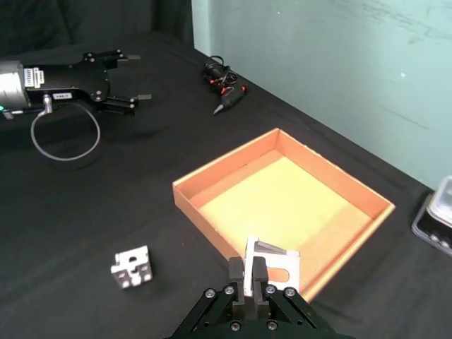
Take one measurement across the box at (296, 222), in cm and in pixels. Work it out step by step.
Real span ≈ 20.4 cm
Opposite edges: (208, 163), (349, 258)
Span in pixels = sqrt((349 - 208)^2 + (258 - 163)^2) = 170 px
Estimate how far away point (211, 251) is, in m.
0.330
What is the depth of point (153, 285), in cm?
29.6
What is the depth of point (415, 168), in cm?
70.3
